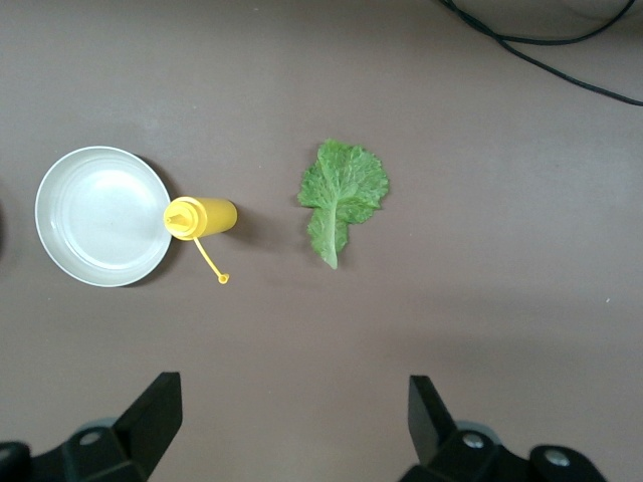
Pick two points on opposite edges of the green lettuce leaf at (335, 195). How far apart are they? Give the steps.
Actual size ≈ 14.1 cm
Edge pixels: (308, 233), (368, 152)
Size in the image = √((368 - 308)² + (233 - 152)²) = 101 px
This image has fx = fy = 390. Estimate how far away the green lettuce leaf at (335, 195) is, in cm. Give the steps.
Distance = focal length · actual size / size in the image = 390 · 14.1 / 101 = 54.4 cm
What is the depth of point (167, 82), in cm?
54.4
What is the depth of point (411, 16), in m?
0.523
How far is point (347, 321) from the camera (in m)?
0.573
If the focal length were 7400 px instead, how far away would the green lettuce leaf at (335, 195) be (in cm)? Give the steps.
Distance = focal length · actual size / size in the image = 7400 · 14.1 / 101 = 1033.1 cm
